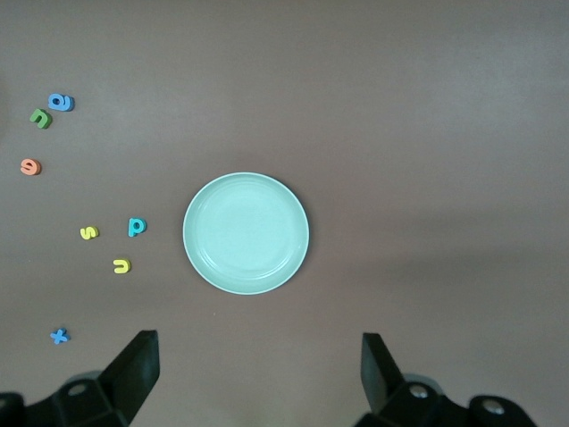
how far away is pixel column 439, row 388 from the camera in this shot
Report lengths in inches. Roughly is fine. 24 in, roughly.
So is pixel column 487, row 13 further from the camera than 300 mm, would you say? yes
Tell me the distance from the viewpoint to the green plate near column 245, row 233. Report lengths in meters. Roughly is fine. 0.57 m from the camera.
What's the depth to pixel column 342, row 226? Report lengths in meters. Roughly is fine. 0.57 m or so.
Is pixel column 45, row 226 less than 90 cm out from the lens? yes
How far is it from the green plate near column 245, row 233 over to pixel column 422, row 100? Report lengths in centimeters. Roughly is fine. About 35 cm, straight-line.
